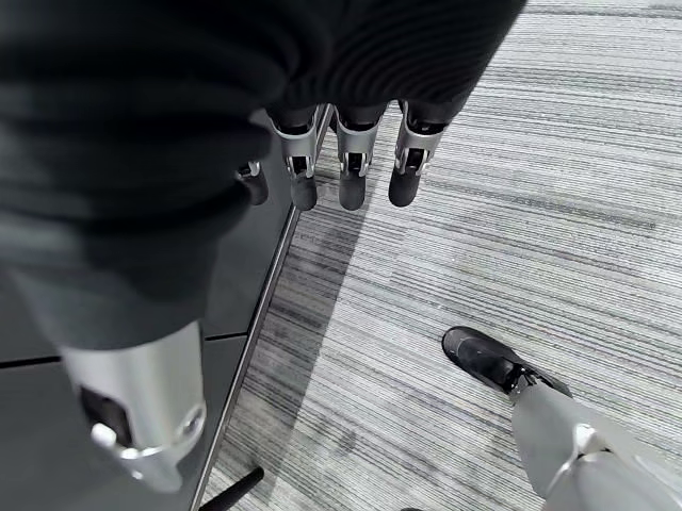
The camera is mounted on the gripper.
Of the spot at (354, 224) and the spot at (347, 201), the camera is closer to the spot at (347, 201).
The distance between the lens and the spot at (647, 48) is 49.0 cm.
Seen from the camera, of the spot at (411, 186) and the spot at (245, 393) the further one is the spot at (245, 393).
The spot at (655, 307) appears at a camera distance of 45.2 cm.
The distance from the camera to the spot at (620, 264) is 47.3 cm.
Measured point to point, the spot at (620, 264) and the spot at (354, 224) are 40.7 cm apart.
